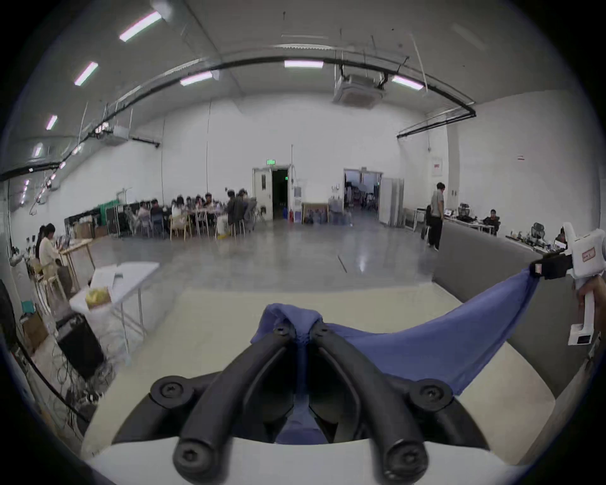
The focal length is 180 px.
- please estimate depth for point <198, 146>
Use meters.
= 5.89
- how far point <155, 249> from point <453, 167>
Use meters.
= 10.67
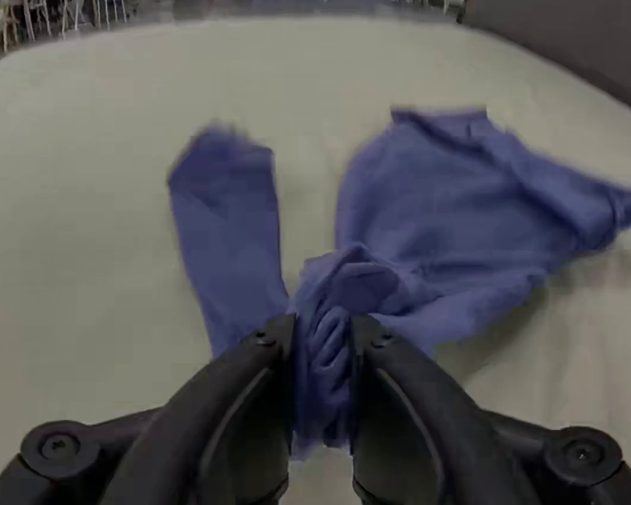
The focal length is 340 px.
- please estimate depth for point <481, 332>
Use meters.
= 0.19
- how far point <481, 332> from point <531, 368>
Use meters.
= 0.07
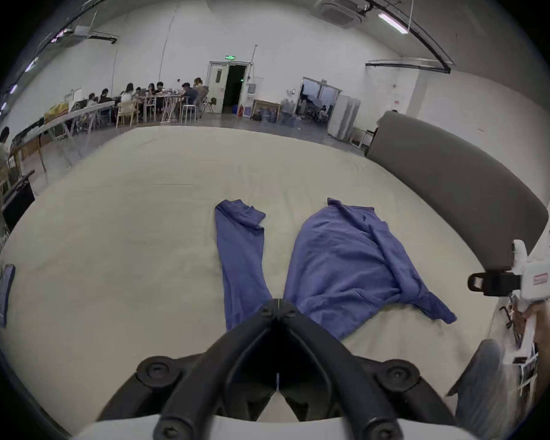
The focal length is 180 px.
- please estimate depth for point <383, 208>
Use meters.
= 0.57
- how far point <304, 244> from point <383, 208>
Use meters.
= 0.45
